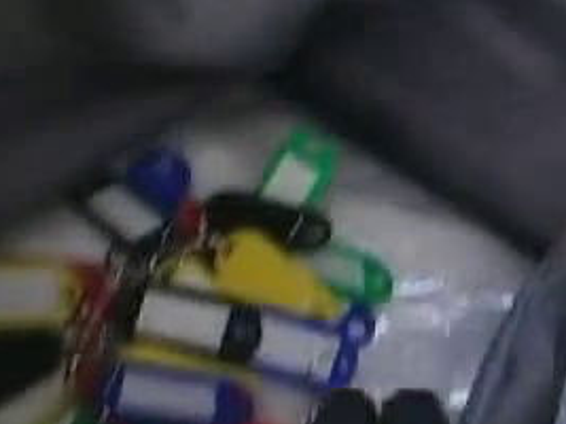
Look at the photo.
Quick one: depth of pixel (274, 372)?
32.6 centimeters
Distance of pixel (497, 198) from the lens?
37.7 centimeters
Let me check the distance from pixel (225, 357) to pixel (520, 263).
12.1 centimeters
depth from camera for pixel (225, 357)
32.3 centimeters
